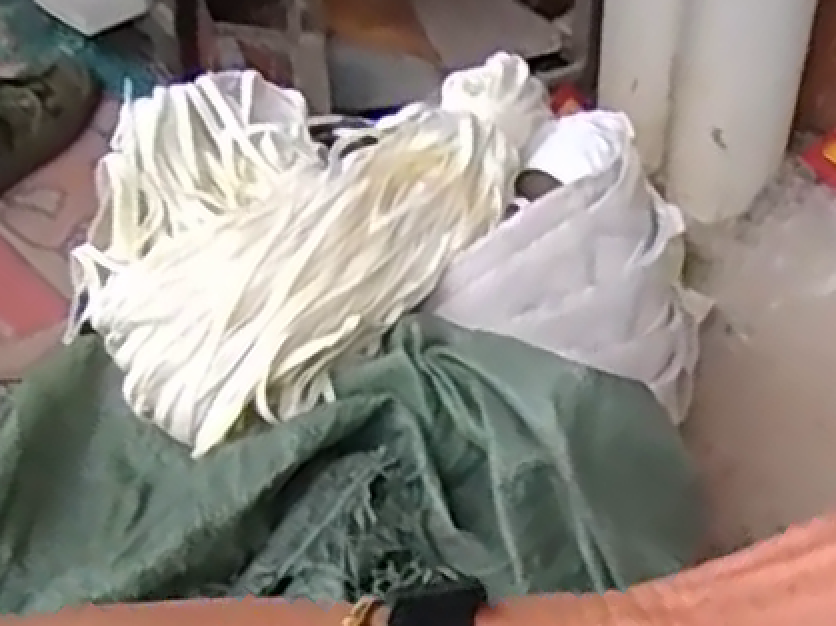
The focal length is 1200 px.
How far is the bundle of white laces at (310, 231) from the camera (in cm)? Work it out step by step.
Edges: (92, 218), (504, 215)
Actual span: about 27.5 cm
Span in the image = sqrt((504 - 92)^2 + (218 - 215)^2) = 412 px
Distance from the camera = focal length * actual span / span in the image = 1200 * 27.5 / 412 = 80.1 cm
